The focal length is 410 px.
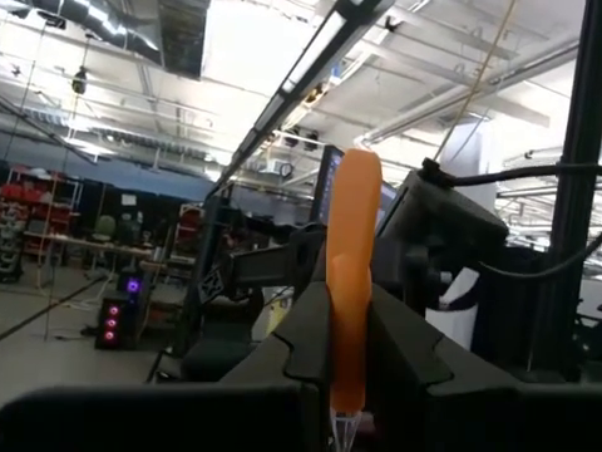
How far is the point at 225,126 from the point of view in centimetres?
486.8

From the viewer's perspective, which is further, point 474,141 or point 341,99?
point 341,99

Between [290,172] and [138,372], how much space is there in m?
2.72

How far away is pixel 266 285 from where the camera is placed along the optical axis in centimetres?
40.4

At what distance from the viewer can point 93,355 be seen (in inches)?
133.61

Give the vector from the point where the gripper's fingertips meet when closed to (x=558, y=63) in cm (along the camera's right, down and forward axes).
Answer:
(170.5, -110.3, 255.0)

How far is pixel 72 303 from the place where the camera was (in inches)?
181.98

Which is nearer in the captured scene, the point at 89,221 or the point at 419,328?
the point at 419,328

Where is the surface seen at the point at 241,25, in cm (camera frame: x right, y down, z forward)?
(-43.0, -144.5, 294.1)

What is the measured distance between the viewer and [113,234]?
493.9 centimetres

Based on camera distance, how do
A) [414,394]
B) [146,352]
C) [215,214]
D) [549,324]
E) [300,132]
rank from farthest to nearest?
[300,132], [146,352], [215,214], [549,324], [414,394]

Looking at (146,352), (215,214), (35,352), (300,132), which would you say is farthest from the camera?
(300,132)

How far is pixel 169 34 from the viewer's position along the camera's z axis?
3.04 meters

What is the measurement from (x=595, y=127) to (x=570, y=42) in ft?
8.99

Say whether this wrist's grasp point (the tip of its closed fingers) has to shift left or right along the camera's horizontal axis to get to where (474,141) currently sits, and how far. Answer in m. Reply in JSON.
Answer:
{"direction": "right", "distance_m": 1.480}

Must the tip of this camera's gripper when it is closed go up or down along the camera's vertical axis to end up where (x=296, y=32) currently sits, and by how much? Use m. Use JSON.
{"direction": "up", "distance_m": 1.382}

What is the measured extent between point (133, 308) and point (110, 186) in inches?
75.60

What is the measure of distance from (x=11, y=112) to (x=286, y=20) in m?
3.89

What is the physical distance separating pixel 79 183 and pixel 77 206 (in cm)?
27.6

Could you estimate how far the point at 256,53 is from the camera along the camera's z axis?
3265mm

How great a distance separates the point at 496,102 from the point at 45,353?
4.25m

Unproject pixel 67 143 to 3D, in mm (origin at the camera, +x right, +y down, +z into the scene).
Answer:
(-2841, -998, 4959)

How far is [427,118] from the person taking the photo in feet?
12.34

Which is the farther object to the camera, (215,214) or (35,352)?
(35,352)

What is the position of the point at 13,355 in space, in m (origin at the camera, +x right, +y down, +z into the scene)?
(-2.199, 0.992, 3.101)

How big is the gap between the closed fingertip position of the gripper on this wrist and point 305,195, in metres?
4.86

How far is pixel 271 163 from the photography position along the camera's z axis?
4915mm
